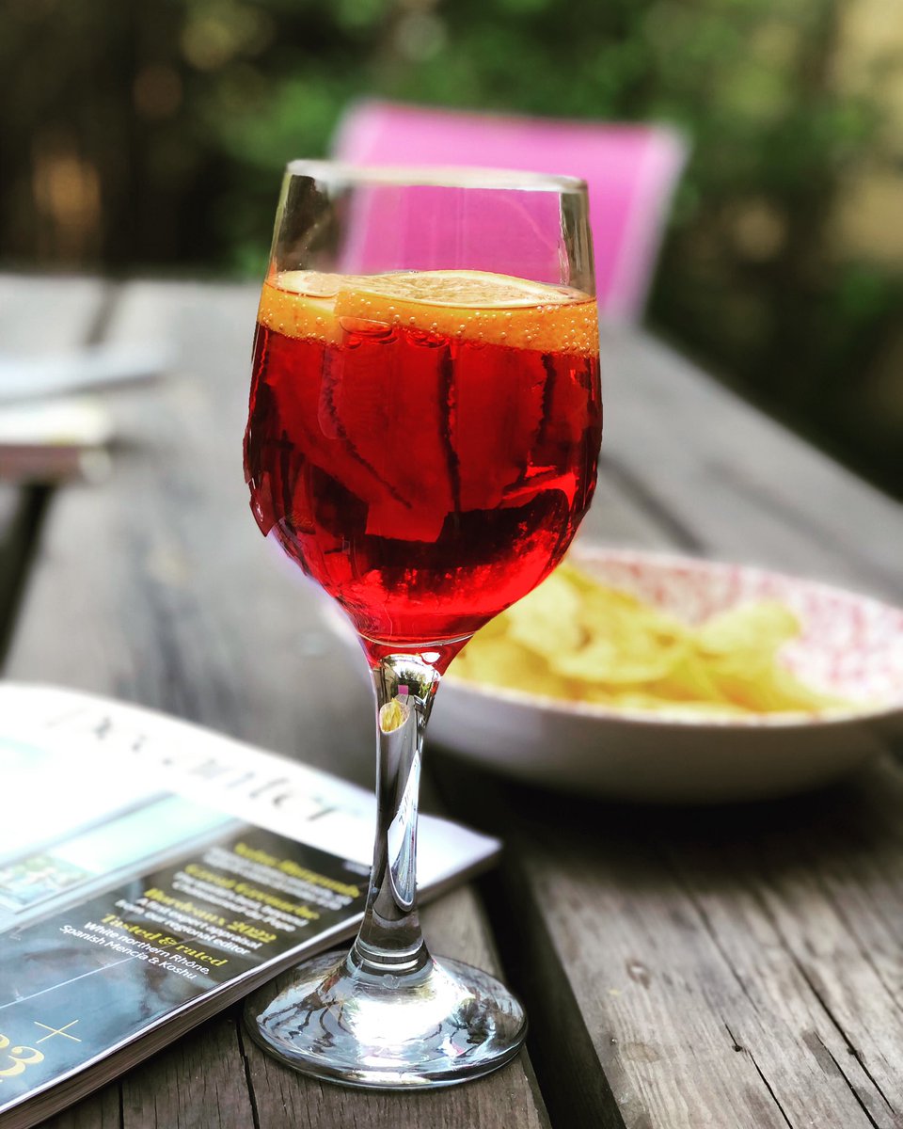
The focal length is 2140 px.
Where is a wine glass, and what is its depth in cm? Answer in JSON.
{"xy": [414, 520], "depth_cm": 45.9}
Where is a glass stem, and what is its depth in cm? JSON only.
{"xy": [396, 819], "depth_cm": 47.7}
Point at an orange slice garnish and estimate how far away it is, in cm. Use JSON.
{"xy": [431, 309], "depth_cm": 45.2}
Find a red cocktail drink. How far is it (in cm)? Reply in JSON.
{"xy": [424, 440], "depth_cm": 45.5}
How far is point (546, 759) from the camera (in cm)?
55.0
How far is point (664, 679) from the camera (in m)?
0.569
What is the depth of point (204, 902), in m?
0.492
